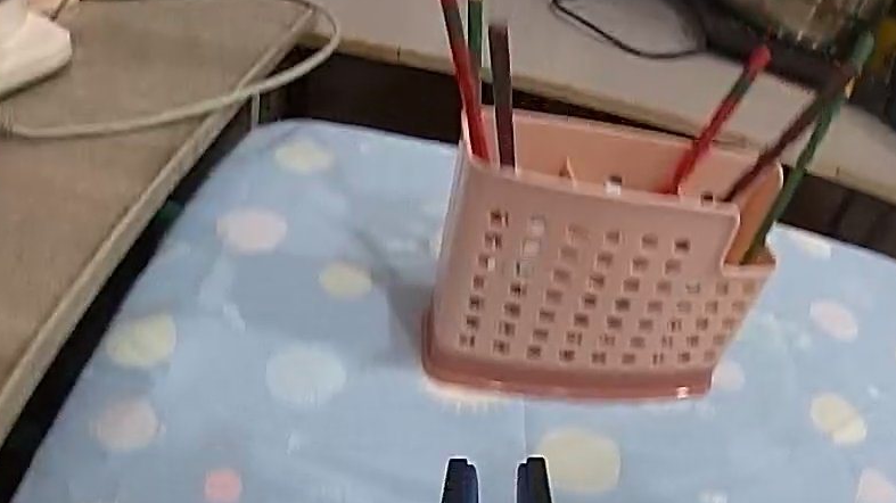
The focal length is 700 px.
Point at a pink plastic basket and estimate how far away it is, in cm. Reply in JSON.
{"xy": [580, 283], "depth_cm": 35.6}
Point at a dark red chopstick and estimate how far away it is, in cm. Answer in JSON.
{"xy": [756, 63], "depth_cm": 35.8}
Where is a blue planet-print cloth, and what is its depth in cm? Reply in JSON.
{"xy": [256, 422], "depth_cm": 35.3}
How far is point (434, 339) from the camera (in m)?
0.395
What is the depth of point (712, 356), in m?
0.418
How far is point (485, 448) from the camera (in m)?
0.374
